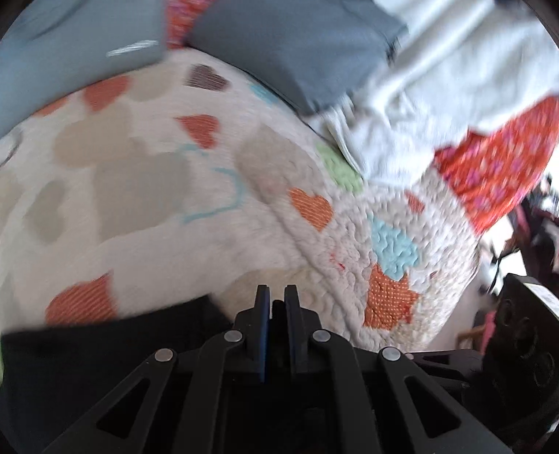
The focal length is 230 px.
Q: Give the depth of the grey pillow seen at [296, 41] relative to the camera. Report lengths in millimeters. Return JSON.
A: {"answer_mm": 264}
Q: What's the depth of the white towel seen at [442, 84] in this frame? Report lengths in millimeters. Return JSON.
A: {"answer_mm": 259}
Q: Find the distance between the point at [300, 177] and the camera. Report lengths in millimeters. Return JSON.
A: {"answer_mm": 276}
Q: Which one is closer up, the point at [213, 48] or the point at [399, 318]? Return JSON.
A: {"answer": "point at [399, 318]"}
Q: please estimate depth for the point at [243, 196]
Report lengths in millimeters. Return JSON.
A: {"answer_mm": 231}
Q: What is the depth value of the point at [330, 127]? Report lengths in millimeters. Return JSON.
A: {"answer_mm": 314}
